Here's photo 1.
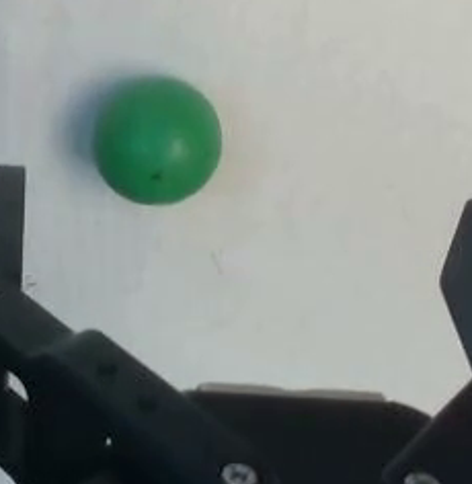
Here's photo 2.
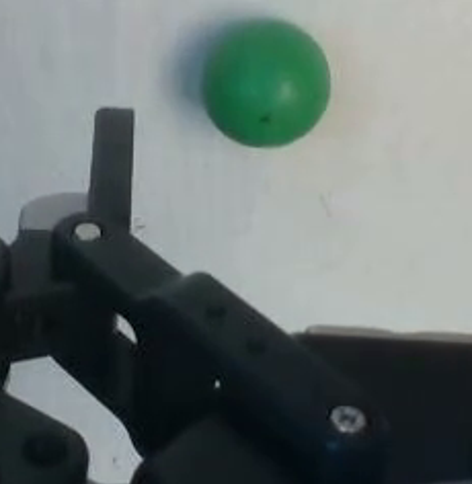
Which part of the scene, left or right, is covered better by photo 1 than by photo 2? right
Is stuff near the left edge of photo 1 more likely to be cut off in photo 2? no
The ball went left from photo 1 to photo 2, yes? no
